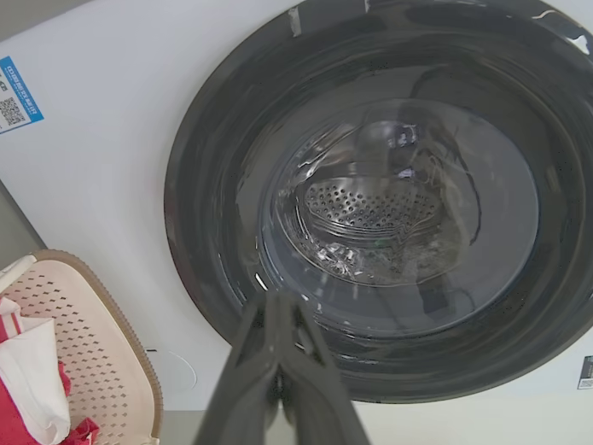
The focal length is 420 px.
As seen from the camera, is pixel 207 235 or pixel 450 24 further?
pixel 207 235

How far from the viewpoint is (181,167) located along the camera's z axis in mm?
462

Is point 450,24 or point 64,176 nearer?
point 450,24

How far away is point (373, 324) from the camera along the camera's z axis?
0.545 meters

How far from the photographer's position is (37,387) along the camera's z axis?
41.9cm

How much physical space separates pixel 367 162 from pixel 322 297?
0.617 ft

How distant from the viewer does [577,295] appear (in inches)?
18.17

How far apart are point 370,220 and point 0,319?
0.436m

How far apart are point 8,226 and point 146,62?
0.990 feet

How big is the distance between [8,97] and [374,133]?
0.423 metres

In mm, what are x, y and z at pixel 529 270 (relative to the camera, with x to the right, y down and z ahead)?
(261, 54, 479)

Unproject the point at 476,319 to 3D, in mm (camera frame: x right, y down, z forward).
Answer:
(219, 120, 516)

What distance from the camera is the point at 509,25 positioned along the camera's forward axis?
0.354m

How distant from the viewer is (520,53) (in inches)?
14.37

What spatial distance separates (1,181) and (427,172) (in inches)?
21.36

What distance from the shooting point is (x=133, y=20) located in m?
0.412

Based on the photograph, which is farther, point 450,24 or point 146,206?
point 146,206

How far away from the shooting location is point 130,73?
17.33 inches

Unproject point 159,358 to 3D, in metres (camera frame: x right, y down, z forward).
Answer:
(-0.224, 0.220, 0.661)

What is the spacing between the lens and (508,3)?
34.5 centimetres

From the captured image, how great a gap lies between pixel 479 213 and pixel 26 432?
0.540 meters
